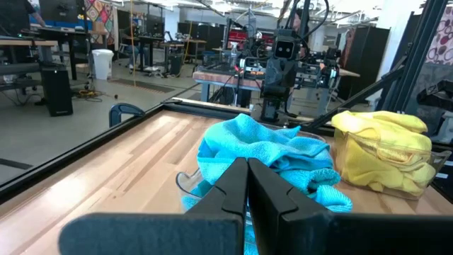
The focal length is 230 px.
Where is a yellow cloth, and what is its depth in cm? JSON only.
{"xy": [386, 149], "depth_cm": 42.1}
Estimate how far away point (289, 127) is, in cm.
74.5
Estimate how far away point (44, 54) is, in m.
3.10
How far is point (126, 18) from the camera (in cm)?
446.6
